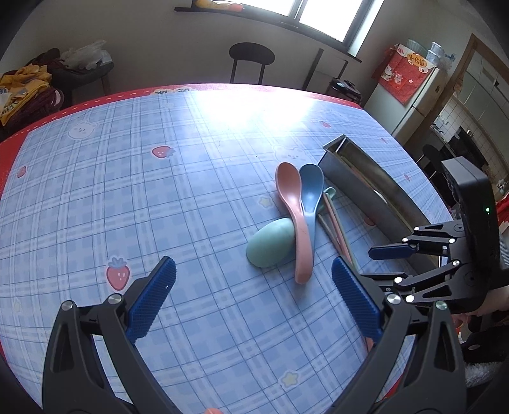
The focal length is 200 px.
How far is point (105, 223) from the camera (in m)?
0.153
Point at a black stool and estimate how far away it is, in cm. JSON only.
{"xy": [252, 52], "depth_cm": 79.2}
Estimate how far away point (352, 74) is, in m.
1.399
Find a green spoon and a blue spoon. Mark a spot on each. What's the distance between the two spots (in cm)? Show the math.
Green spoon: pixel (270, 244), depth ≈ 17.7 cm
Blue spoon: pixel (310, 204), depth ≈ 22.1 cm
Offset across the image ≈ 6.1 cm
Depth offset = 22.1 - 17.7 = 4.4 cm
Total distance = √(offset across the image² + depth offset²) = √(6.1² + 4.4²) = 7.5 cm
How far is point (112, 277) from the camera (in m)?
0.129
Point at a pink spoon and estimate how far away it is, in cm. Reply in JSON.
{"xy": [294, 220], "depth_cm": 19.3}
